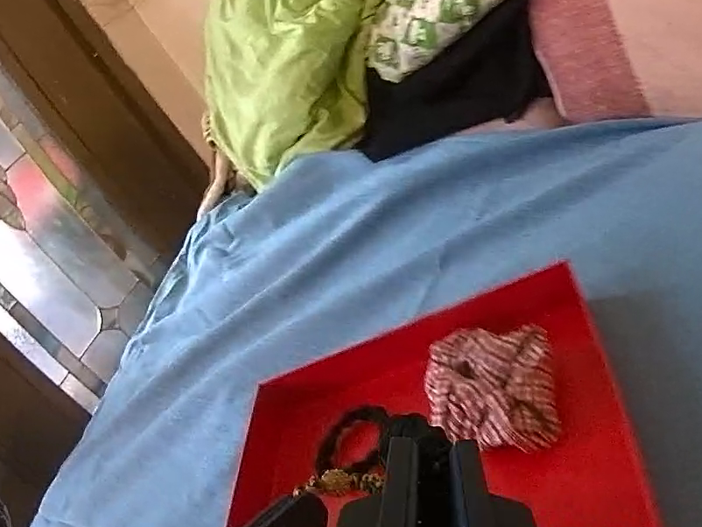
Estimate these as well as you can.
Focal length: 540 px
Express, in the camera's frame, the shift needed to bring the red tray seen at column 587, row 490 to the location of the red-and-white checked scrunchie seen at column 489, row 388: left/right, up/down, forward/back. I need it in mm.
44 left / 46 up / 36 forward
Is the red-and-white checked scrunchie too wide to be grasped by fingers that can open only to 95mm? Yes or no?
No.
